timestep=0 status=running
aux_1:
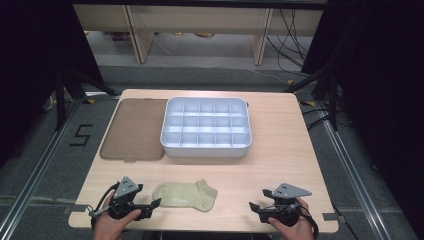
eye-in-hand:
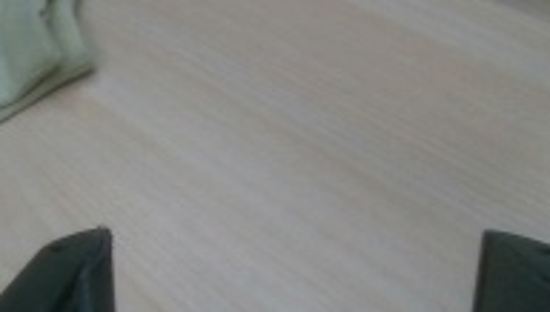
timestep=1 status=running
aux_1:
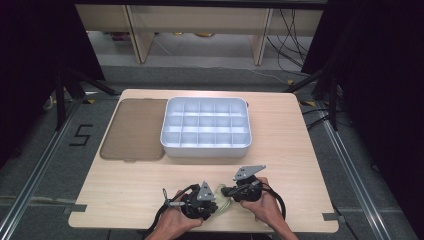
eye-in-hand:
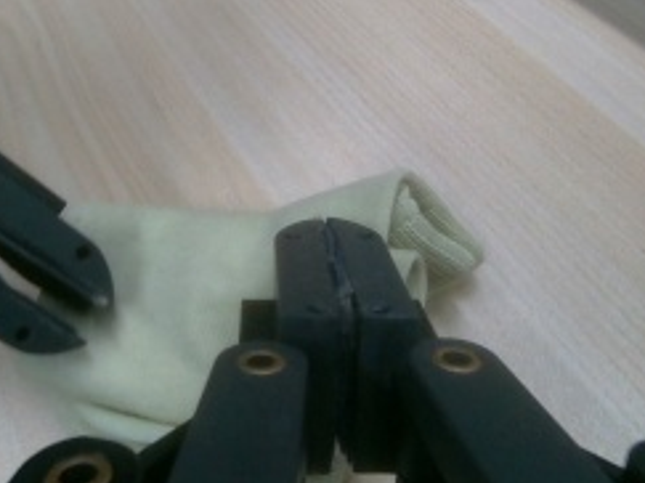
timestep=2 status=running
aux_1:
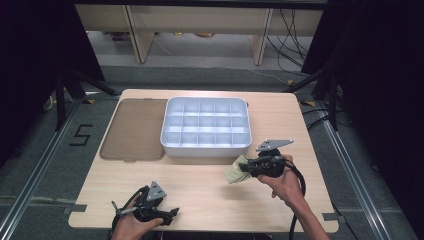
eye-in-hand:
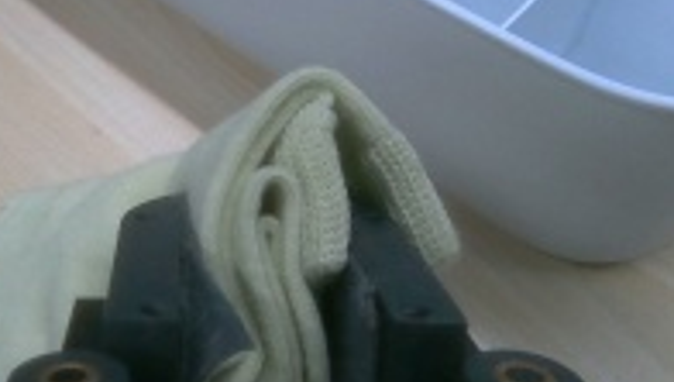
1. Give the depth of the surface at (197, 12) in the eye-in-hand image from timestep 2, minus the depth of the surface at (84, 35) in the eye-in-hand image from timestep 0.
35 millimeters
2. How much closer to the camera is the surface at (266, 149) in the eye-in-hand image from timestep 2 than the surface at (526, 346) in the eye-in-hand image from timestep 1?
37 millimeters
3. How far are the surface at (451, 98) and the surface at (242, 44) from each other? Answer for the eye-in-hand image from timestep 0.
about 68 millimeters
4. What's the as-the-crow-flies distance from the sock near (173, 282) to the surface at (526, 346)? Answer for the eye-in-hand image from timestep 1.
about 75 millimeters
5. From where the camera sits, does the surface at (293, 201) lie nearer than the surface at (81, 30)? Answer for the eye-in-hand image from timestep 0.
yep
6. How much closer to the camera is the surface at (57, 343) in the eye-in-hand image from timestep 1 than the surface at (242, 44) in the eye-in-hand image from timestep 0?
109 millimeters
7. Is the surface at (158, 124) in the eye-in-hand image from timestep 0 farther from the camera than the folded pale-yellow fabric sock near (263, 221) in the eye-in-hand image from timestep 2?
yep
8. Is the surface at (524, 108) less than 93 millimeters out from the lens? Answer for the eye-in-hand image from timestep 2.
nope
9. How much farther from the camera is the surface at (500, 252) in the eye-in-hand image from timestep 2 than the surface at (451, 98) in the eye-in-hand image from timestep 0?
39 millimeters
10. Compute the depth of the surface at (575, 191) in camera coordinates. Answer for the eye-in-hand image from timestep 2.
about 188 millimeters
